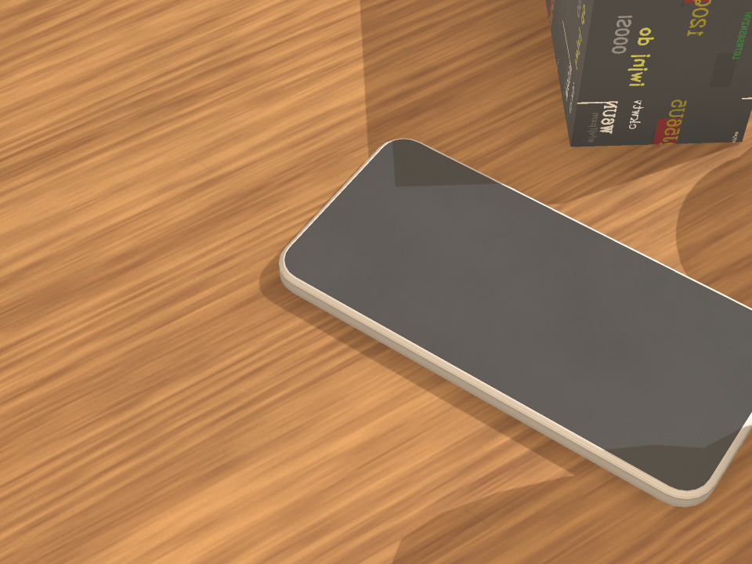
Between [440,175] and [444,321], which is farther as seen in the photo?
[440,175]

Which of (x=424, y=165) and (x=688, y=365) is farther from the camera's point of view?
(x=424, y=165)

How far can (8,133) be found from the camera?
537 mm

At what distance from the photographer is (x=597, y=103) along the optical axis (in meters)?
0.516

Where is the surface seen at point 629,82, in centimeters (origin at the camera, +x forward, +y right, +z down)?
(50.9, 8.7, -6.9)

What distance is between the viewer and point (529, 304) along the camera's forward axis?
48.1 centimetres

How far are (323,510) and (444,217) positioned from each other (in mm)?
115

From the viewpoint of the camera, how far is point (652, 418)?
454 millimetres

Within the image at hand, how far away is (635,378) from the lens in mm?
463

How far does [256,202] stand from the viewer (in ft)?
1.698

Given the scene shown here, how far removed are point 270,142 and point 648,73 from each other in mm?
137

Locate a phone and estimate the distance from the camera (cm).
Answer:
(535, 316), 47.8 cm

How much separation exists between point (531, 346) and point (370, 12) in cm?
17.4

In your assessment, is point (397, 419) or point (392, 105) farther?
point (392, 105)

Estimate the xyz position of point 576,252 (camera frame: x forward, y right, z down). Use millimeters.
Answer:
(494, 67, -10)

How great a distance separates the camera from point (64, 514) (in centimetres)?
44.2

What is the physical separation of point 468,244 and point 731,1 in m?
0.117

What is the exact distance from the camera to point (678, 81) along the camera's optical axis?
510mm
